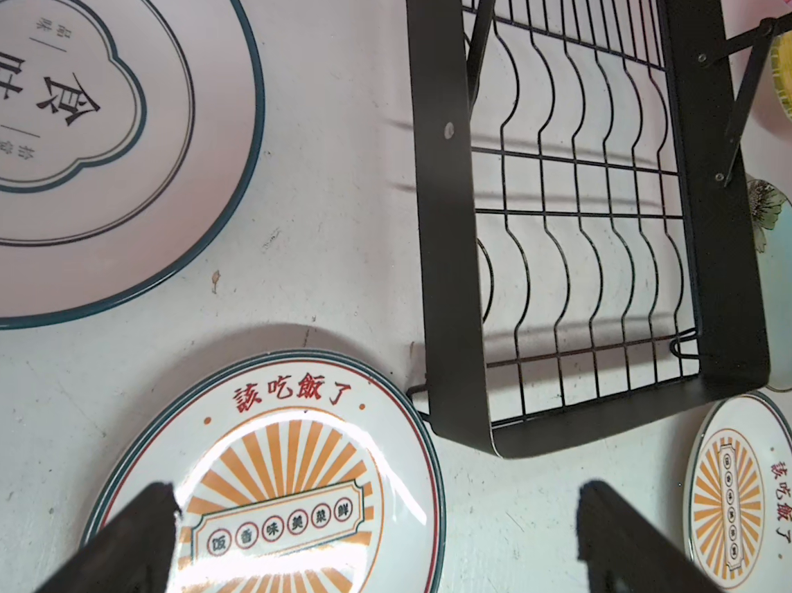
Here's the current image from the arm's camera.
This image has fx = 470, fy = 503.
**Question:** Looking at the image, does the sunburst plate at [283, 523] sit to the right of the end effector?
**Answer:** No

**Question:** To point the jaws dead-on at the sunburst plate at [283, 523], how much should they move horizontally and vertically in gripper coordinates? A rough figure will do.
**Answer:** Left: 0.05 meters; down: 0.13 meters.

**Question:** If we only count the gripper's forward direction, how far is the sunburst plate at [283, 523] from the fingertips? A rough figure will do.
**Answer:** Approximately 0.09 meters.

